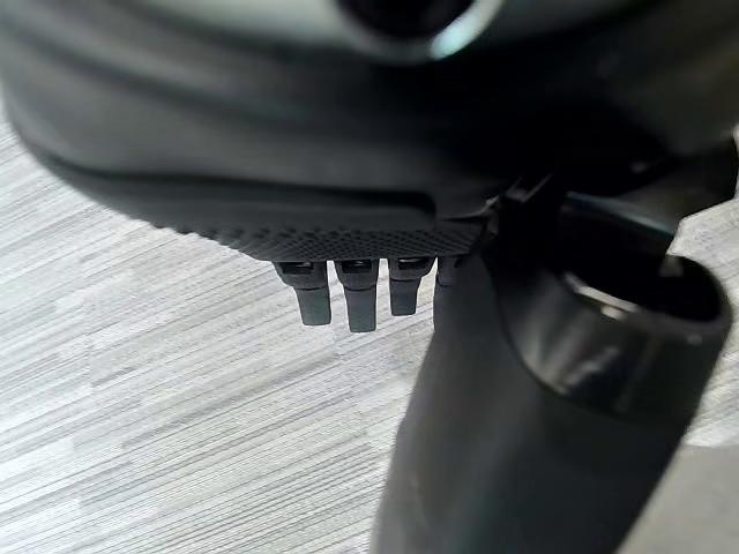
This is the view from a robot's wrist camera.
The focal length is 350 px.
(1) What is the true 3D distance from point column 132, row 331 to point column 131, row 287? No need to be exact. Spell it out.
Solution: eighty-six millimetres
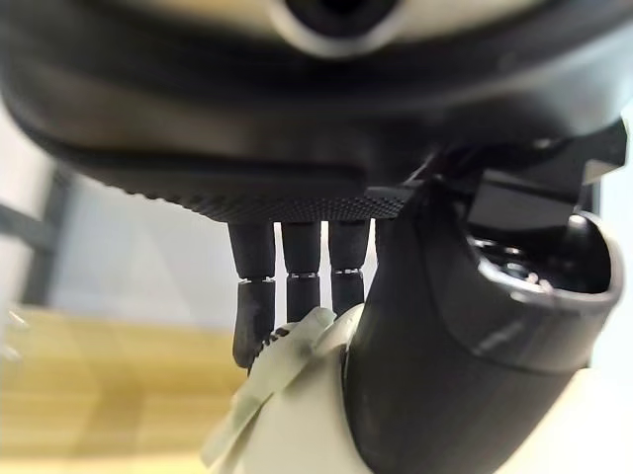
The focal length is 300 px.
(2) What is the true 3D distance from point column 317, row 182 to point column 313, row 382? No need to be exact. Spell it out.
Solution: fifty-five millimetres
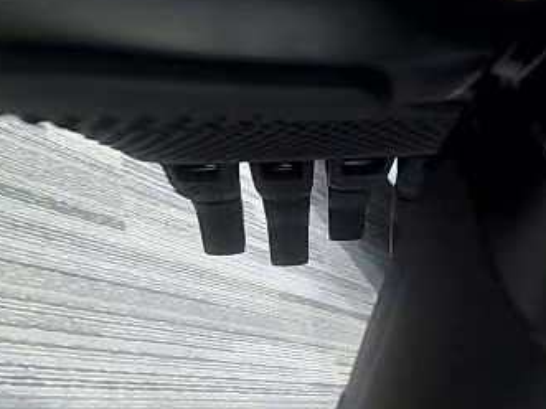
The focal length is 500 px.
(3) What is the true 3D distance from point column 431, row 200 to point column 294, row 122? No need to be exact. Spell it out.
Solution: twenty-four millimetres
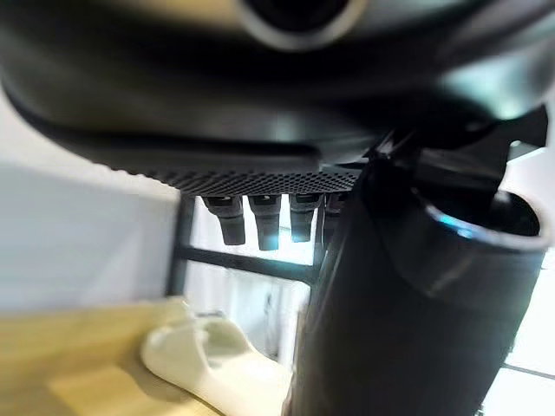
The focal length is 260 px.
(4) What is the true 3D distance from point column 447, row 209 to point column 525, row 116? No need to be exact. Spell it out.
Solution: twenty-seven millimetres
